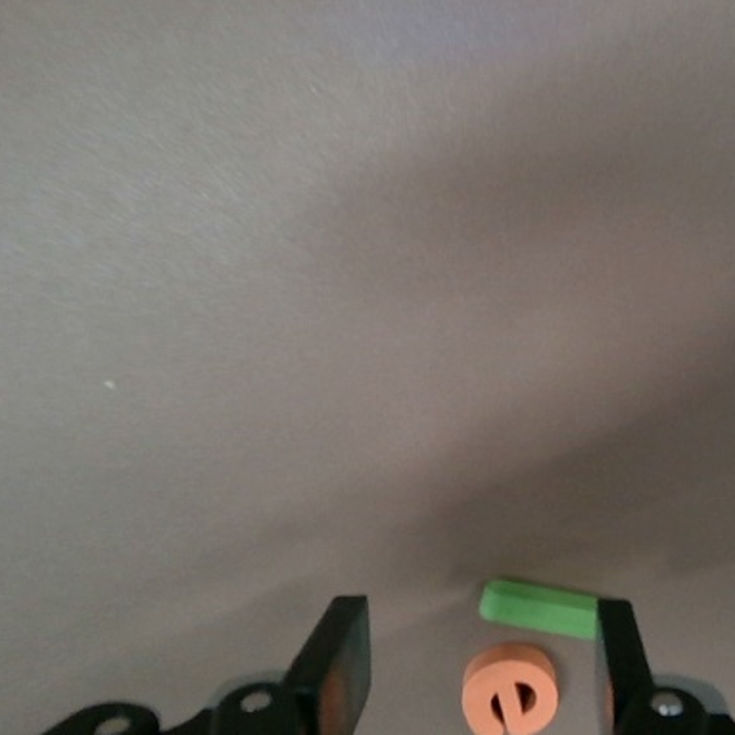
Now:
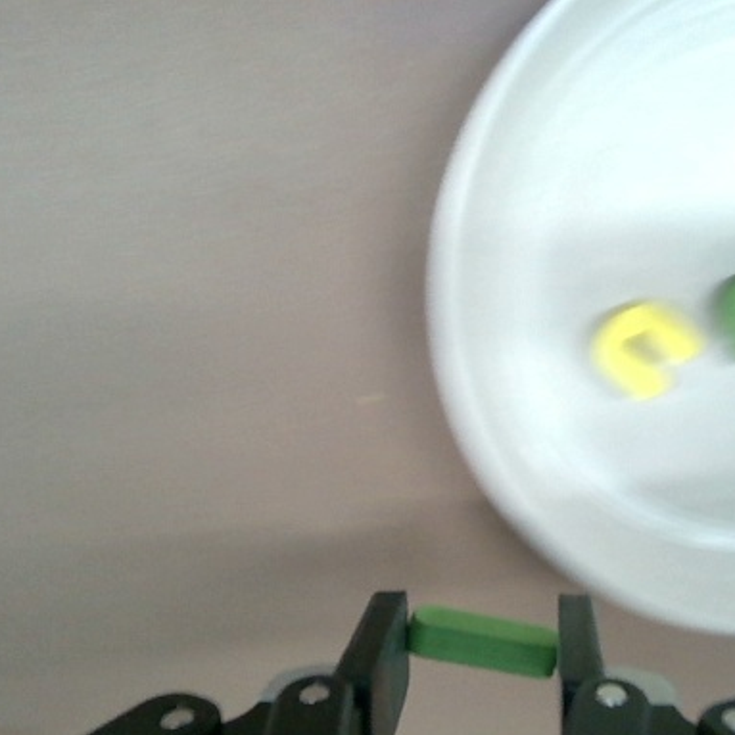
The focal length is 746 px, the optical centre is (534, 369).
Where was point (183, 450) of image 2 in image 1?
[655, 165]
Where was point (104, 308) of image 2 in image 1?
out of view
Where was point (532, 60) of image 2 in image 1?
out of view
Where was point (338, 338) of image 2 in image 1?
out of view
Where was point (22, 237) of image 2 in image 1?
out of view
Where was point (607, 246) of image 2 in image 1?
out of view
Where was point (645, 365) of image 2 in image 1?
out of view
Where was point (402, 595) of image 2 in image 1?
on the gripper
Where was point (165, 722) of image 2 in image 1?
on the gripper
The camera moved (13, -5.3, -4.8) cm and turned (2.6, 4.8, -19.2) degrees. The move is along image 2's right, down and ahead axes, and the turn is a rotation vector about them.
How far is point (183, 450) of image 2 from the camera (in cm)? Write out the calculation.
In image 1: (655, 165)
Lens distortion: small
Without the rotation = (655, 165) rotated by (-2.6, -4.8, 19.2) degrees = (645, 242)
Disparity in x = 645 - 183 = 462 px
Pixels from centre = 645 - 534 = 111 px
Depth = (focal length × move right - pixels from centre × move ahead) / disparity = (746 × 13 - 111 × (-4.8)) / 462 = (9698 - (-532.8)) / 462 = 10230.8 / 462 = 22.1 cm
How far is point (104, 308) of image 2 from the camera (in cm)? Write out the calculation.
In image 1: out of view, so can't triangulate
Depth ≈ 20.8 cm
